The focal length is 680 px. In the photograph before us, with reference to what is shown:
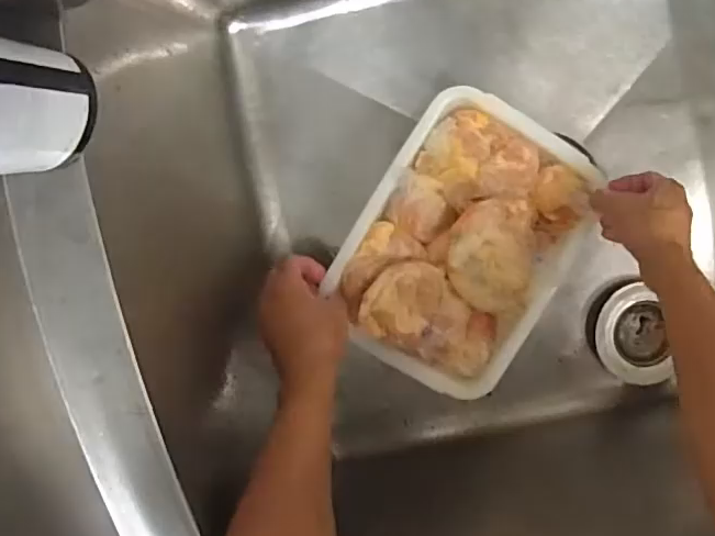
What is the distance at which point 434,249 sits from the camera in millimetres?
662

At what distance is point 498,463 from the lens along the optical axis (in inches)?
29.52

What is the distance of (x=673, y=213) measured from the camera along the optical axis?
52.7cm

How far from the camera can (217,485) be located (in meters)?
0.434

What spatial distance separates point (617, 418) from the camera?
0.743m

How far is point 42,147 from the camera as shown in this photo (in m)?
0.319

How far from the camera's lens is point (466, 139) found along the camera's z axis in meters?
0.622

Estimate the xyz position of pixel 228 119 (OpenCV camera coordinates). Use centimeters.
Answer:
(-13.4, -14.8, 66.8)

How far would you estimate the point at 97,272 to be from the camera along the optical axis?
1.248ft

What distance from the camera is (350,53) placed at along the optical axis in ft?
2.277
